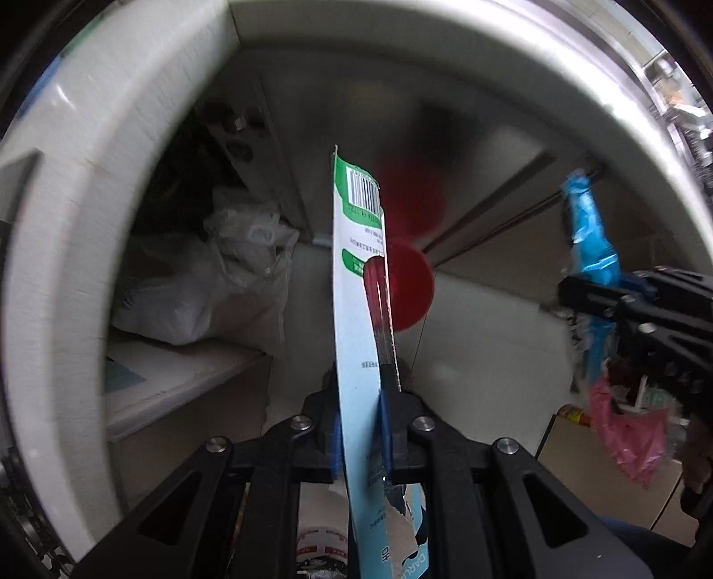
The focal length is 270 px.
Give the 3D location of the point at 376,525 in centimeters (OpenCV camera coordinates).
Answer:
(0.6, 8.9, 7.9)

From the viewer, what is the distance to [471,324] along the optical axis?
0.856 m

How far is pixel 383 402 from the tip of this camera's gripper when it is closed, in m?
0.037

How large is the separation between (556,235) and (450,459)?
493mm

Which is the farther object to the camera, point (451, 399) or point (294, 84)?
point (451, 399)

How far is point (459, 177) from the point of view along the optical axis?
32.9 cm

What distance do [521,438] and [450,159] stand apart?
106.9 centimetres

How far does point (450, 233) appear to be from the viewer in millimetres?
549

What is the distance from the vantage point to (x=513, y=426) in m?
0.851

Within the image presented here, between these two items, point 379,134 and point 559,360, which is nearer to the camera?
point 379,134

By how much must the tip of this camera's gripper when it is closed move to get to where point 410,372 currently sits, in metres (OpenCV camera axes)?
(0.156, 0.195, 0.694)

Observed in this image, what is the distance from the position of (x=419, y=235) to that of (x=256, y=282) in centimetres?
41.7

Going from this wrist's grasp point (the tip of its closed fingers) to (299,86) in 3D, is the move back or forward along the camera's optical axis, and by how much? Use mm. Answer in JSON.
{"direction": "forward", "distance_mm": 79}

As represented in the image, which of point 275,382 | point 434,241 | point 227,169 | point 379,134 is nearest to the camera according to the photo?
point 379,134

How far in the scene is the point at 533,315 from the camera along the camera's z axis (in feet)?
2.890

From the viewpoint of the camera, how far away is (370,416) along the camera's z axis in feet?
0.309

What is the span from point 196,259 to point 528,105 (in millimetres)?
504

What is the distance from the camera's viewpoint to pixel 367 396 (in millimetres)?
96

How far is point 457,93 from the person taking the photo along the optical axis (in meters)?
0.178

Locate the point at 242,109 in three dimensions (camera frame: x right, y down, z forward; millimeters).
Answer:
(-145, -232, 249)

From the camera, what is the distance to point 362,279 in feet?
0.369

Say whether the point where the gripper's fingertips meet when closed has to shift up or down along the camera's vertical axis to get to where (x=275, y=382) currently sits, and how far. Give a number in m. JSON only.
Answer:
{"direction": "down", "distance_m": 0.221}

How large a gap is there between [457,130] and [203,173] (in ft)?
1.457

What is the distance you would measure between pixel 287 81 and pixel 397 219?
0.382m

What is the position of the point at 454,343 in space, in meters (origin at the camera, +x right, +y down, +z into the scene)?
(0.308, 0.144, 0.847)

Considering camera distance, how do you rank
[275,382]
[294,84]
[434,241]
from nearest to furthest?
[294,84]
[434,241]
[275,382]

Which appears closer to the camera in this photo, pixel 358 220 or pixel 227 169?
pixel 358 220
